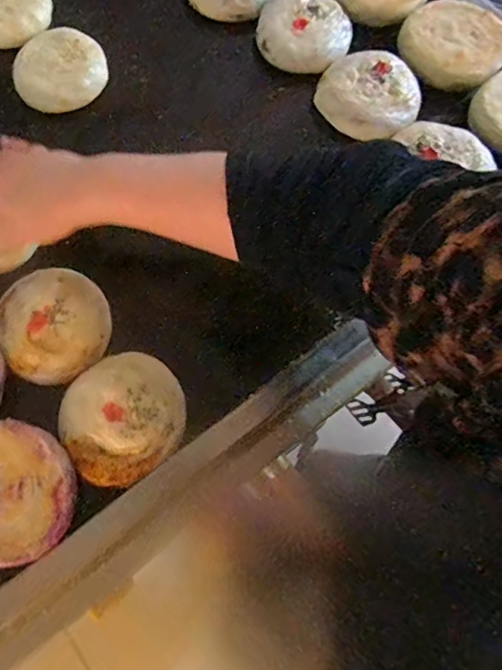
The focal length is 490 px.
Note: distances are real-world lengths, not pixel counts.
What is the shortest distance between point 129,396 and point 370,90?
15.75 inches

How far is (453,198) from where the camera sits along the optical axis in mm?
291

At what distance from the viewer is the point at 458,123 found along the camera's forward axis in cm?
54.9

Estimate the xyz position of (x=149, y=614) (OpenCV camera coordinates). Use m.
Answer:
(-0.304, 0.739, 1.333)

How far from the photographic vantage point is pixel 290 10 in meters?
0.549

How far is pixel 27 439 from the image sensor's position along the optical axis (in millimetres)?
352

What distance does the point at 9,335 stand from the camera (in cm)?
37.5

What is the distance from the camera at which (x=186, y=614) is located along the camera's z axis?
4.594ft

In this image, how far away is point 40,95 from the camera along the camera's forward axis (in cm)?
44.9

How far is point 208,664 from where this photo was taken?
1.368m

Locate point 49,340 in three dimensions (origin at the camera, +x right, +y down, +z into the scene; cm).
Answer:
(-17.3, 0.2, 37.9)

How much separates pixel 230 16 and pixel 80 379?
456 millimetres

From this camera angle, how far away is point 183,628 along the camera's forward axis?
137.3 centimetres

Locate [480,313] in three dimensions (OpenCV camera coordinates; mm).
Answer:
(94, -12, 252)
